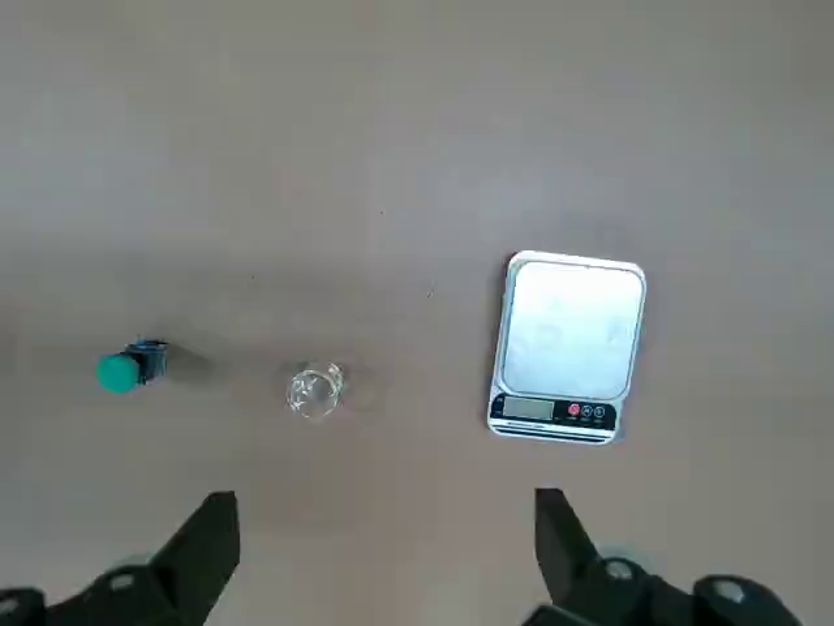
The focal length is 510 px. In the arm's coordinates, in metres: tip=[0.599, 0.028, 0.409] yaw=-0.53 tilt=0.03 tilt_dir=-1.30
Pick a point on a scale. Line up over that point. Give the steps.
Scale: pixel (571, 316)
Spot straight below the gripper: (405, 316)
Offset right in the image ≈ 0.172 m
Offset up in the image ≈ 0.002 m
Image right, in the arm's axes = (cos(yaw), sin(yaw)) = (cos(-0.53), sin(-0.53)) = (0.863, -0.506)
Image up, in the arm's axes = (-sin(yaw), cos(yaw)) = (0.506, 0.863)
Move = offset right × image right + offset up × image up = 0.172 × (0.863, -0.506) + 0.002 × (0.506, 0.863) = (0.149, -0.085) m
Goal = tip + move = (0.599, 0.028) + (0.149, -0.085) = (0.748, -0.057) m
Length of the move = √(0.149² + (-0.085)²) = 0.172 m
Lined up before moving (within 0.02 m)? 0.172 ≥ 0.02, so no
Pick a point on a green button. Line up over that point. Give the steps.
Green button: pixel (117, 368)
Spot straight below the gripper: (405, 316)
Offset right in the image ≈ -0.273 m
Offset up in the image ≈ -0.038 m
Image right, in the arm's axes = (cos(yaw), sin(yaw)) = (cos(-0.53), sin(-0.53)) = (0.863, -0.506)
Image up, in the arm's axes = (-sin(yaw), cos(yaw)) = (0.506, 0.863)
Move = offset right × image right + offset up × image up = -0.273 × (0.863, -0.506) + (-0.038) × (0.506, 0.863) = (-0.255, 0.105) m
Goal = tip + move = (0.599, 0.028) + (-0.255, 0.105) = (0.344, 0.133) m
Length of the move = √((-0.255)² + 0.105²) = 0.276 m
Lined up before moving (within 0.02 m)? 0.276 ≥ 0.02, so no
